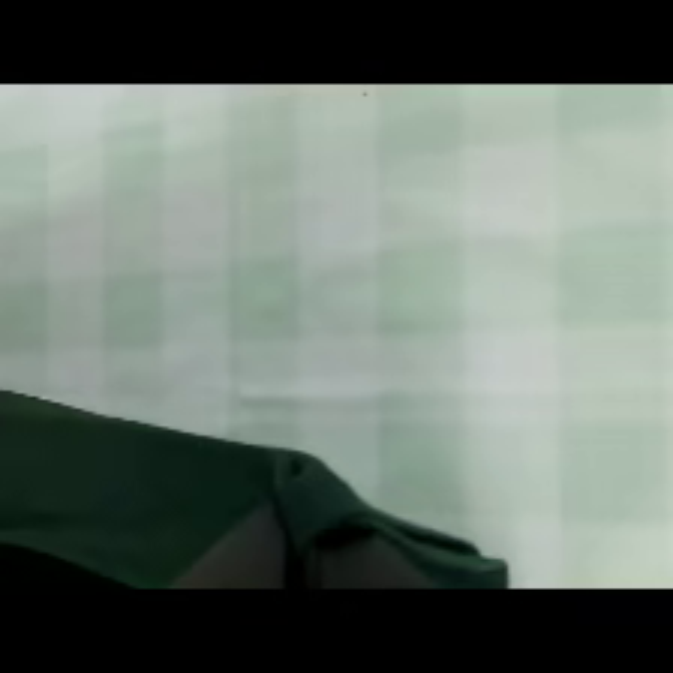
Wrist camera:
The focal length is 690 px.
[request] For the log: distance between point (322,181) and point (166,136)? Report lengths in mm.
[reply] 96 mm.
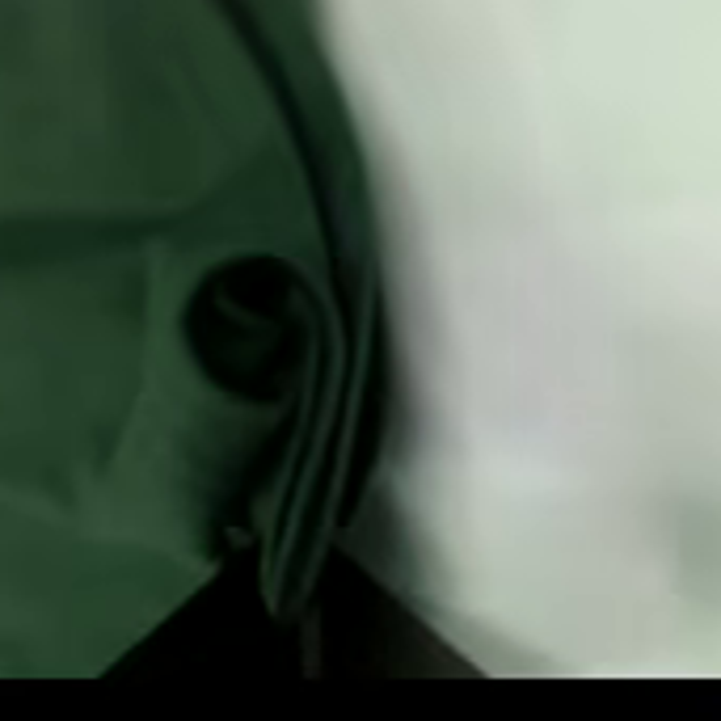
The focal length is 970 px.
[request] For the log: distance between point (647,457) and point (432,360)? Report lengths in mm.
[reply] 37 mm.
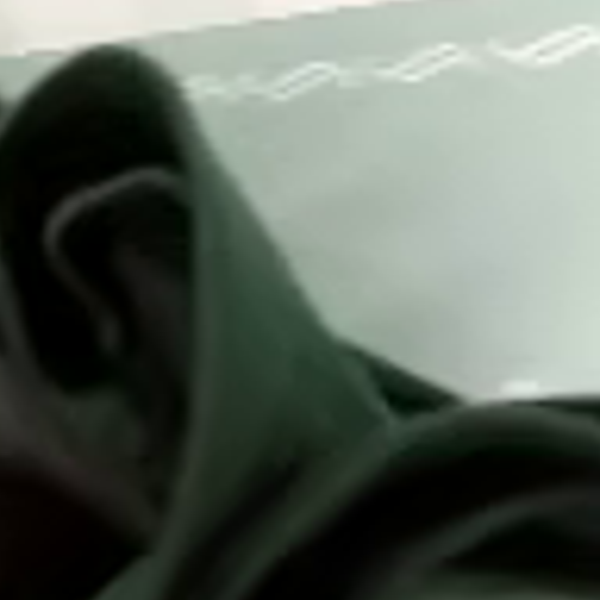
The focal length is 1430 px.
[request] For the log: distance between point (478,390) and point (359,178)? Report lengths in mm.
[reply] 70 mm.
